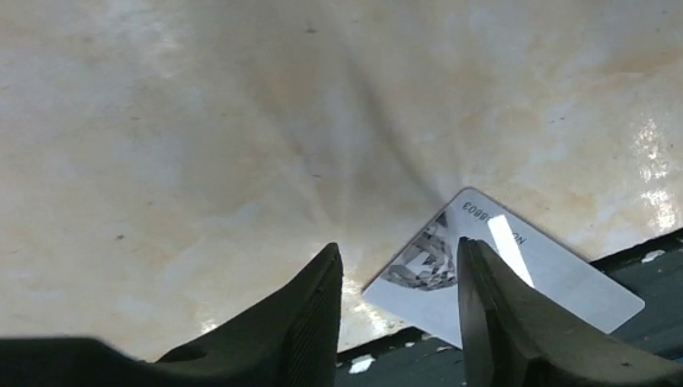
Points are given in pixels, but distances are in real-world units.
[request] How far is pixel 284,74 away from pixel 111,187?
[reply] Approximately 5.8 centimetres.
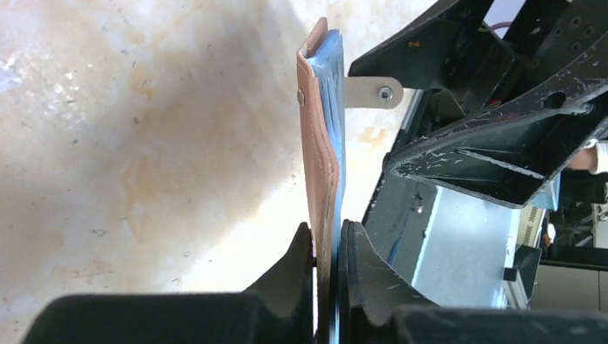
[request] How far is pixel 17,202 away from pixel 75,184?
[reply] Approximately 2.1 centimetres.
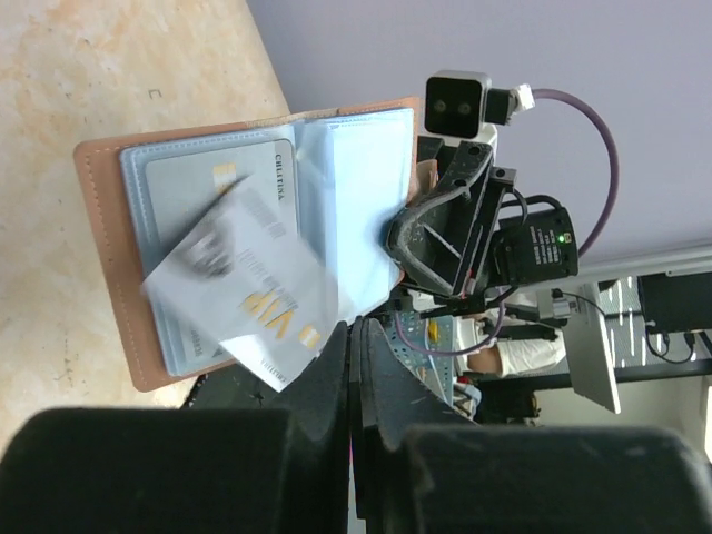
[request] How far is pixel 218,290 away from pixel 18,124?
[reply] Approximately 19.8 centimetres.
